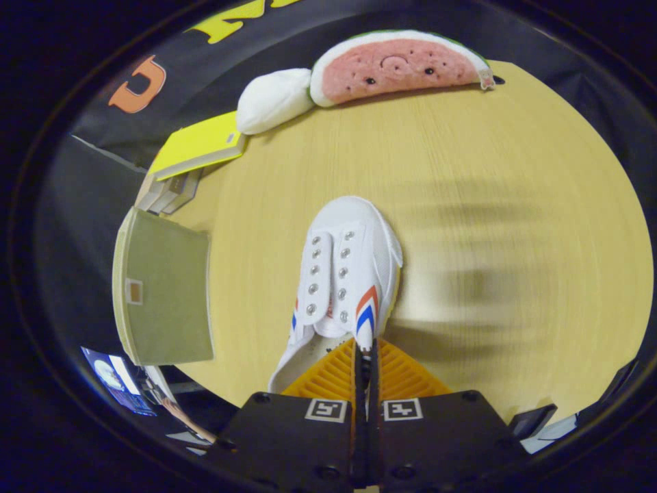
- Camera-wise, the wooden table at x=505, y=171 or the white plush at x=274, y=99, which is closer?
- the wooden table
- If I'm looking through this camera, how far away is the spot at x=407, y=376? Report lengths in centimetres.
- roughly 8.8 cm
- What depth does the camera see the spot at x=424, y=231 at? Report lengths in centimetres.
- roughly 20.2 cm
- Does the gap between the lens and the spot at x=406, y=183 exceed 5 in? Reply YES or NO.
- YES
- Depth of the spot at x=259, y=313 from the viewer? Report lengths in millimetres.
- roughly 277 mm
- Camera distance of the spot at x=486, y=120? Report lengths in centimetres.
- roughly 19.4 cm
